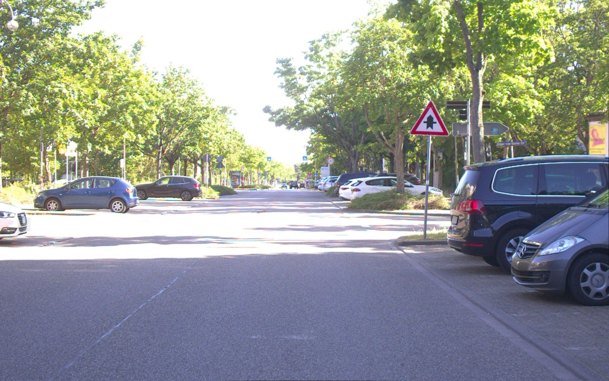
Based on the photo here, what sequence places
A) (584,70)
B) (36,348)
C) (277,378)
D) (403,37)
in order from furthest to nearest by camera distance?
(584,70) → (403,37) → (36,348) → (277,378)

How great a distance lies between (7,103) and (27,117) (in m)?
3.37

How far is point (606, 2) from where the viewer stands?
47.3 metres

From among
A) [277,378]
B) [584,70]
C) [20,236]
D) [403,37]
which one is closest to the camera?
[277,378]

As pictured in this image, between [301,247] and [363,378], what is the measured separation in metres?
14.8

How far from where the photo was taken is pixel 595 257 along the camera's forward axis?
1251cm

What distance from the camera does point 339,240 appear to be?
82.6ft

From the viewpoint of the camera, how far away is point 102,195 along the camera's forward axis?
41769mm

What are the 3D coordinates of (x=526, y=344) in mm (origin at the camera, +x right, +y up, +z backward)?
(2082, -1459, -10090)

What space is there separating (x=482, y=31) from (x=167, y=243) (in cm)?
920

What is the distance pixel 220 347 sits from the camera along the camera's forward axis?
9.60 m

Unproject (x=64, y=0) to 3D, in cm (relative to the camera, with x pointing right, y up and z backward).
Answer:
(-927, 719, -4234)

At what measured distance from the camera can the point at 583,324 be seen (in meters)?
11.1

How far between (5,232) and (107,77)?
101 ft

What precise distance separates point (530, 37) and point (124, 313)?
1563cm

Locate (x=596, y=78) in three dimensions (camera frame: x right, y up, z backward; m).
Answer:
(14.02, 5.12, -51.89)

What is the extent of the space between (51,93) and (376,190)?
51.7 ft

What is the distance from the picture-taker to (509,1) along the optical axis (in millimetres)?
24378

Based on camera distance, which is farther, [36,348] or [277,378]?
[36,348]

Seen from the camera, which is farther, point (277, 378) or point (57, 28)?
point (57, 28)

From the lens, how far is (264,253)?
21174 millimetres

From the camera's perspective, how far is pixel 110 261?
62.9 ft
